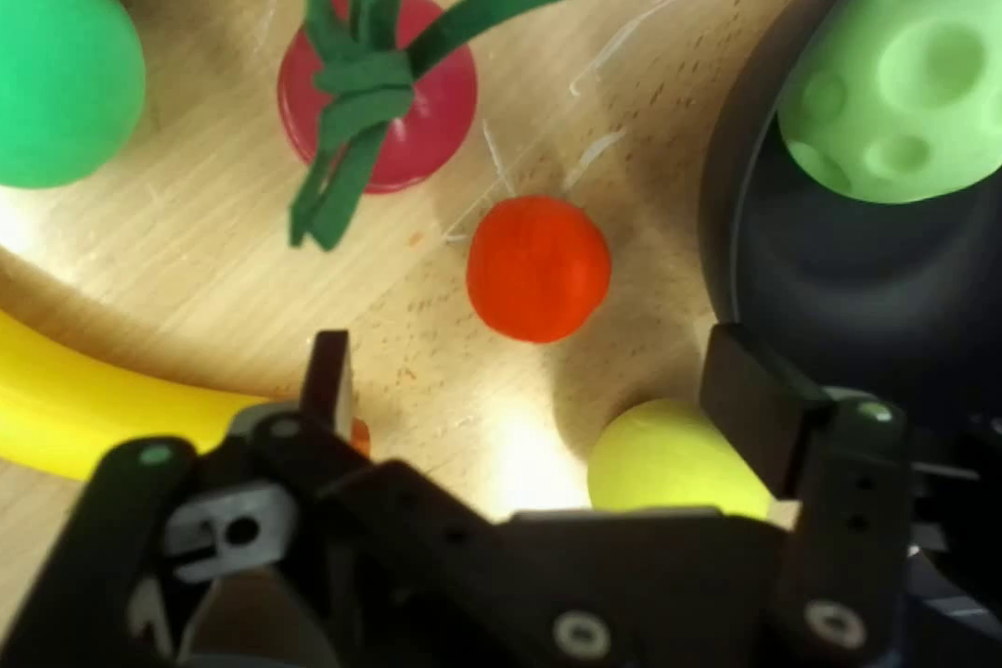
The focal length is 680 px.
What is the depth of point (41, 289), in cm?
22.4
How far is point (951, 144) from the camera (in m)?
0.171
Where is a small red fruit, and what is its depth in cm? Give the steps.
Pixel: (538, 270)
Opposite edges: (521, 340), (556, 199)
Span in the image = sqrt((556 - 521)^2 + (340 - 199)^2) = 145 px
Real span ≈ 3.9 cm
Depth = focal length * real span / span in the image = 680 * 3.9 / 145 = 18.3 cm
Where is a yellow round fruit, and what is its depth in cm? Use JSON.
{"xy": [664, 463], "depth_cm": 21.9}
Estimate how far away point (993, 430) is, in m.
0.109
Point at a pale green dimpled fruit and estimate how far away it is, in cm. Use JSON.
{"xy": [915, 103], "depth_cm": 16.9}
